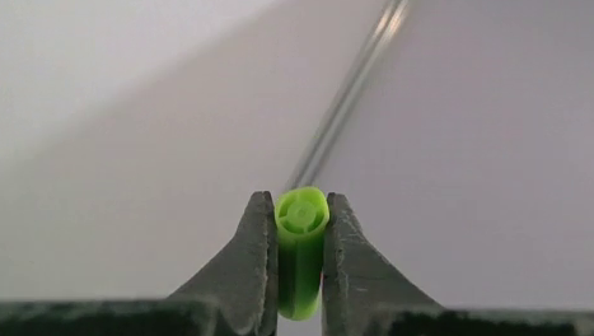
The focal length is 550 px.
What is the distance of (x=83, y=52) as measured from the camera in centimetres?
56.1

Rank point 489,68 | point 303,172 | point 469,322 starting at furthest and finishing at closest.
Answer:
point 303,172 > point 489,68 > point 469,322

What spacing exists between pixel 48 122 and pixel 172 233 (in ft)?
0.889

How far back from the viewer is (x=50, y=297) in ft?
2.241

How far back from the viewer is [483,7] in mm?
846

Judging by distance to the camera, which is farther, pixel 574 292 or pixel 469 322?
pixel 574 292

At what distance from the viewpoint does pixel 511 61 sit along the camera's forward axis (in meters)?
0.808

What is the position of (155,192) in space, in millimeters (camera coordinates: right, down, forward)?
(-185, 31, 728)

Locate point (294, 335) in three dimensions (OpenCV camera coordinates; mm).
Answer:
(-4, 280, 934)

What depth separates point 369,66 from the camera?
922 mm

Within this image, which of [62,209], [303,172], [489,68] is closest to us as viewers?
[62,209]

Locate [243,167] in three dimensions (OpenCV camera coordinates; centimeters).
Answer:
(-8.0, -0.2, 83.5)

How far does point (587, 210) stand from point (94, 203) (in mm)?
634

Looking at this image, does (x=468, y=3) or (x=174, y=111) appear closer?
(x=174, y=111)

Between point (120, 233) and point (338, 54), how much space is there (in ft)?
1.413

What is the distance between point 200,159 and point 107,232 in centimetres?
15.2

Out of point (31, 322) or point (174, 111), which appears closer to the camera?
point (31, 322)

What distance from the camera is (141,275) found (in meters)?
0.788

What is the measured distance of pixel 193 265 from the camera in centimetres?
86.7

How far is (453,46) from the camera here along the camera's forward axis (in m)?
0.861

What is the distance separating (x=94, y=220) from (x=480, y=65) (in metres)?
0.596

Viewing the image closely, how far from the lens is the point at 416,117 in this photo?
34.41 inches

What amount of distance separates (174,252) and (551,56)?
24.50 inches
